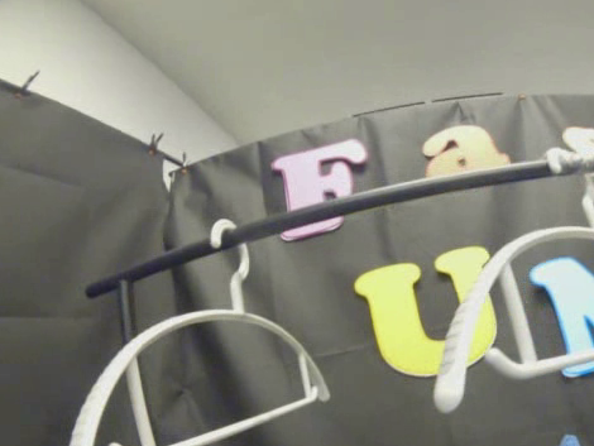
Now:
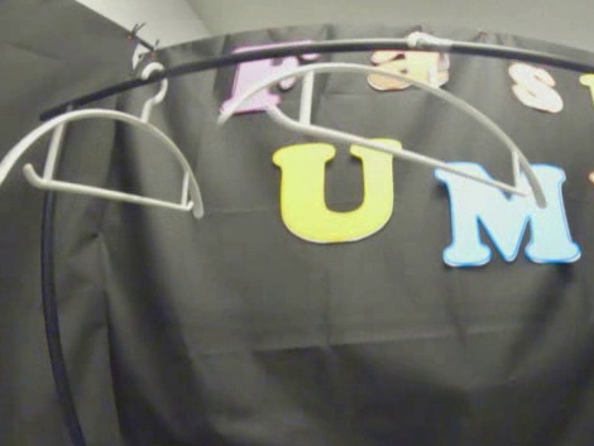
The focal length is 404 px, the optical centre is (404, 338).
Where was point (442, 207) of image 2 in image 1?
[547, 314]
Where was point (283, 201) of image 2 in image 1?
[378, 335]
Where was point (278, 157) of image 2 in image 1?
[361, 285]
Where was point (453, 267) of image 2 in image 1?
[573, 377]
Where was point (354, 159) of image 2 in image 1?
[442, 276]
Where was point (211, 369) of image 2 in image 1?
out of view
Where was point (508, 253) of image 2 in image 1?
out of view
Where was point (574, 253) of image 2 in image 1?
out of view
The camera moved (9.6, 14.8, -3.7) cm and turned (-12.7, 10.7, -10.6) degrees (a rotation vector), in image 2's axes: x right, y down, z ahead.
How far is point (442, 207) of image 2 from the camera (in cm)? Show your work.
Same point in image 1: (547, 314)
Lens distortion: too large to triangulate
Depth by eye ≈ 94.8 cm
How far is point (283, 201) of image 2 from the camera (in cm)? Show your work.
Same point in image 1: (378, 335)
Lens distortion: too large to triangulate
Depth by eye ≈ 92.2 cm
